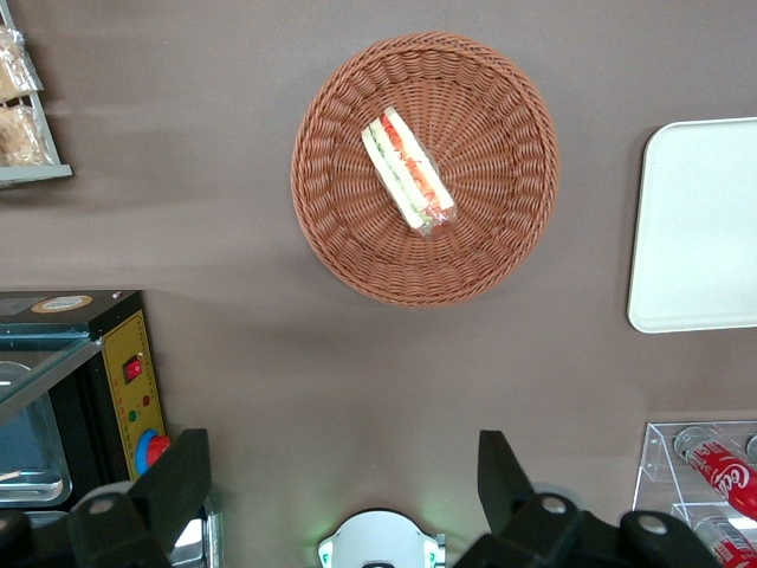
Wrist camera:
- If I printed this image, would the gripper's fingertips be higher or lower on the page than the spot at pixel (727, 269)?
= lower
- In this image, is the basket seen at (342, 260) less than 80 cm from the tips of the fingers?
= yes
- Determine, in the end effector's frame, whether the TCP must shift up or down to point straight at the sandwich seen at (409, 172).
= up
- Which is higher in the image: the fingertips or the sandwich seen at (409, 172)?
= the sandwich seen at (409, 172)
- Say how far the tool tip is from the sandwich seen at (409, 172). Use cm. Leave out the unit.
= 34.6
